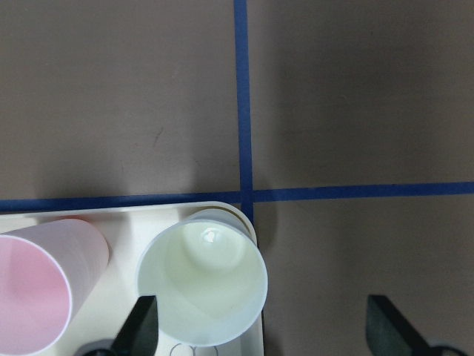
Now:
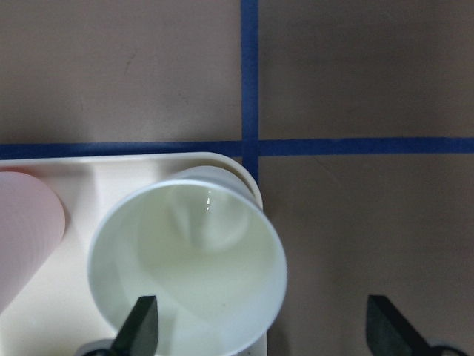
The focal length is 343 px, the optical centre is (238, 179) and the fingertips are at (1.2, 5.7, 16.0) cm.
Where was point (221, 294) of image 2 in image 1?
[223, 302]
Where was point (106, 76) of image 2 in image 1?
[140, 147]
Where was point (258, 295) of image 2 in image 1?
[249, 302]
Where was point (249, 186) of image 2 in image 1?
[246, 224]
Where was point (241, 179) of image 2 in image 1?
[240, 219]
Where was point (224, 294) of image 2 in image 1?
[225, 302]
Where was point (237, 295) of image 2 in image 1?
[234, 303]
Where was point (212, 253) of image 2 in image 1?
[219, 272]
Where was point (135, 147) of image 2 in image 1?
[160, 198]
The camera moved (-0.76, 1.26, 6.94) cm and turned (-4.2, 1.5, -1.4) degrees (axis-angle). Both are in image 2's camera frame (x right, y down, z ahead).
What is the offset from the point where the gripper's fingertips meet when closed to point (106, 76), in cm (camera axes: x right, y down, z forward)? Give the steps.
Same point in image 1: (140, 147)
Lens distortion: small
Without the rotation = (140, 147) rotated by (4.2, -1.5, 1.4) degrees = (130, 119)
Disparity in y = 119 − 76 = 43 px
Pixels from centre = 119 − 179 = -60 px
Depth = (focal length × move down − pixels from centre × move ahead) / disparity = (343 × 1.26 − (-60) × 6.94) / 43 = (432.18 − (-416.4)) / 43 = 848.58 / 43 = 19.7 cm
Right of the camera = (x − centre x) × depth / focal length = (106 − 238) × 19.7 / 343 = -7.6 cm
Down from the camera = (y − centre y) × depth / focal length = (76 − 179) × 19.7 / 343 = -5.9 cm
From the fingertips = (right, down, depth) − fingertips = (-7.6, -5.9, 19.7) − (1.2, 5.7, 16.0) = (-8.8, -11.6, 3.7) cm
Between the fingers? no
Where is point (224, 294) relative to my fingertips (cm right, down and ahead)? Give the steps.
Same point in image 1: (225, 302)
Lens distortion: small, but there's too little parallax to triangulate reliably
Estimated depth ≈ 17.8 cm
Right of the camera = (x − centre x) × depth / focal length = (224 − 238) × 17.8 / 343 = -0.7 cm
Down from the camera = (y − centre y) × depth / focal length = (294 − 179) × 17.8 / 343 = 6.0 cm
From the fingertips = (right, down, depth) − fingertips = (-0.7, 6.0, 17.8) − (1.2, 5.7, 16.0) = (-1.9, 0.3, 1.8) cm
Between the fingers? no
